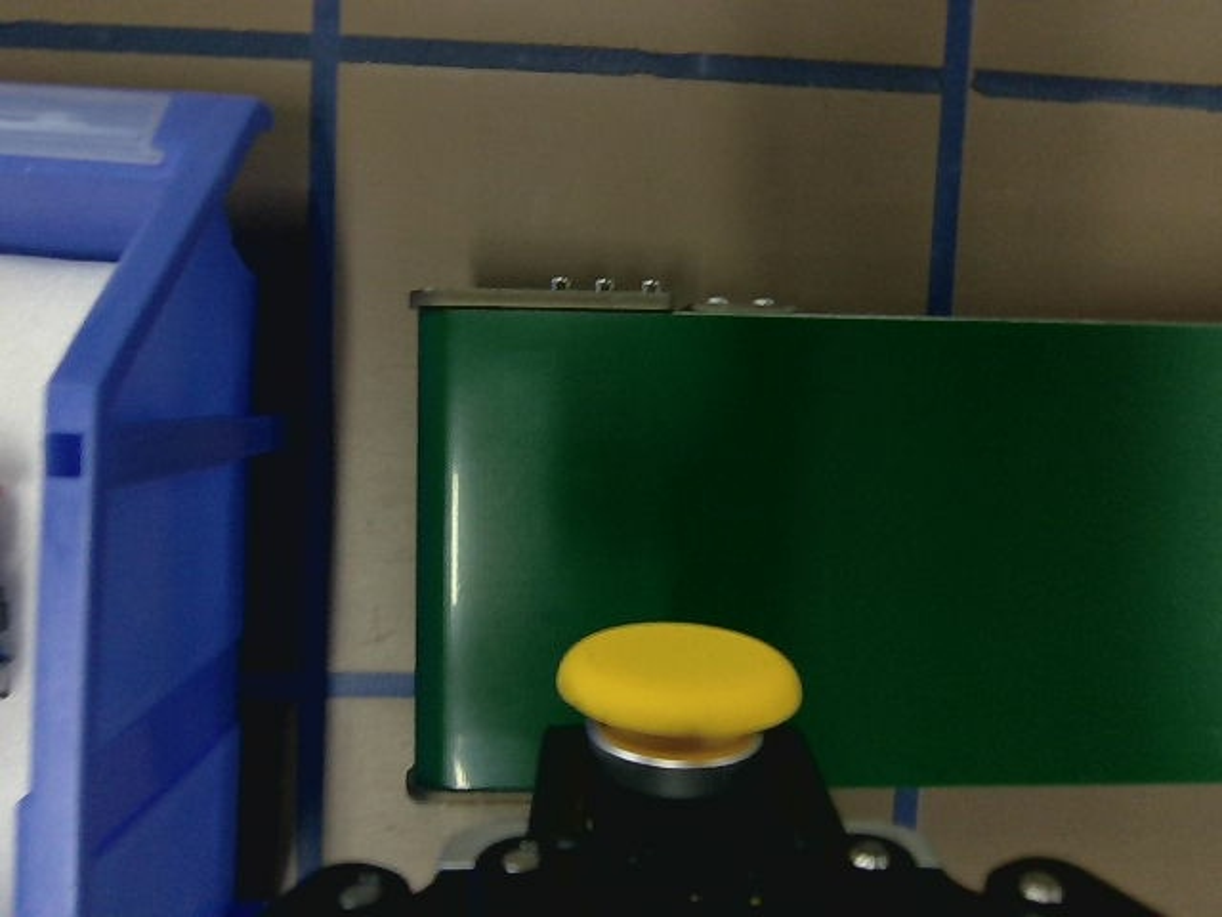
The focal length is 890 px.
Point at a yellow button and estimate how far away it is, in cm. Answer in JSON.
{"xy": [697, 682], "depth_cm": 13.8}
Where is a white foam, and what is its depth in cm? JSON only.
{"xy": [48, 295], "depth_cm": 30.0}
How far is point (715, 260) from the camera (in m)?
0.34
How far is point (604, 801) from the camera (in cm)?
13.1
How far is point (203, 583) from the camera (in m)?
0.29
